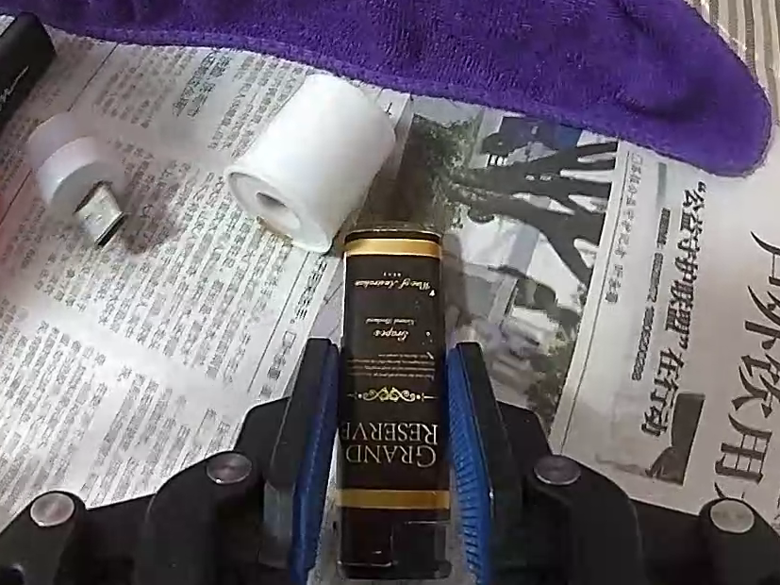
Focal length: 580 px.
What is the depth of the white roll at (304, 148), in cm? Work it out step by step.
Actual size: about 2.6 cm
Opposite edges: (269, 123), (367, 194)
Apparent size = sqrt((367 - 269)^2 + (194 - 123)^2) = 121 px
Distance = focal length * actual size / apparent size = 580 * 2.6 / 121 = 12.5 cm
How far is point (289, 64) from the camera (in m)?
0.163
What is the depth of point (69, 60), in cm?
16.6
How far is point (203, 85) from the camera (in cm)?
16.0
